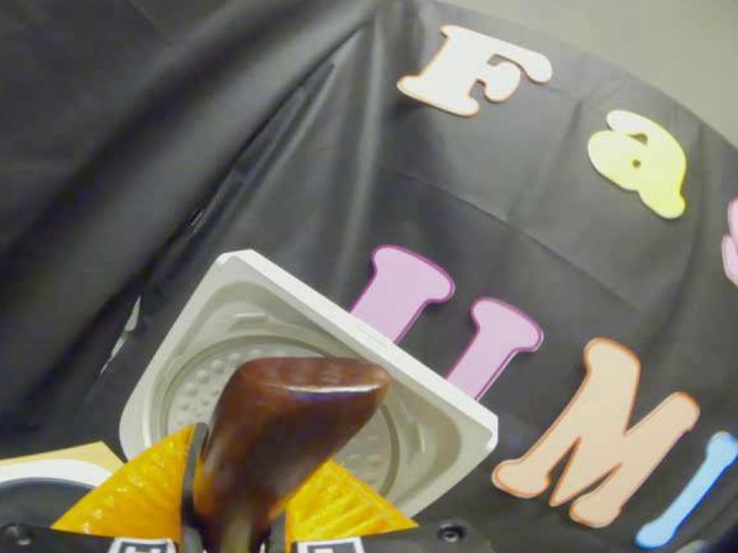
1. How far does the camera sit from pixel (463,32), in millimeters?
773
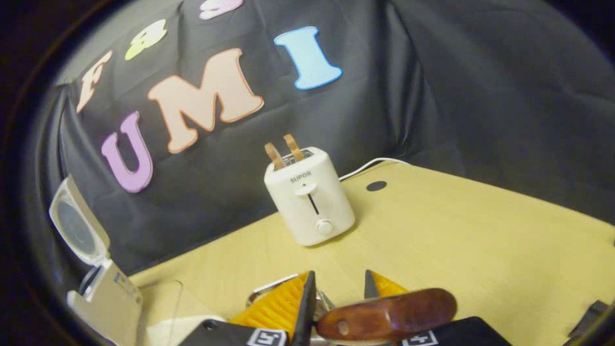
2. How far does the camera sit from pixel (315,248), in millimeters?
352
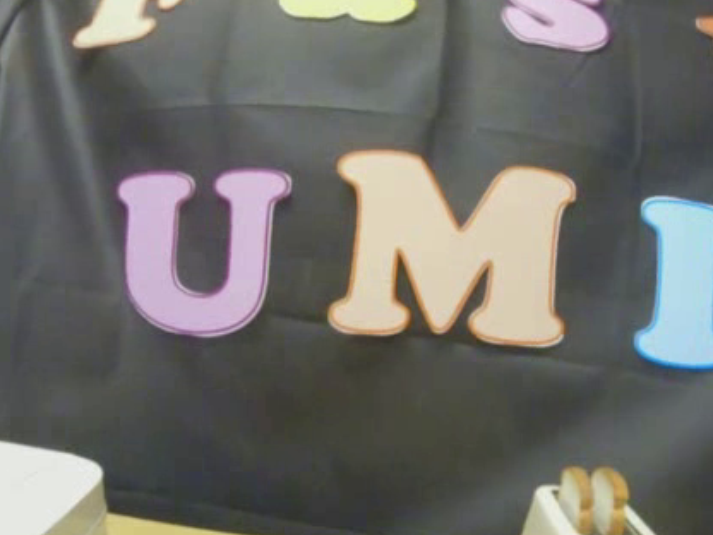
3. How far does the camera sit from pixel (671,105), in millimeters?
833
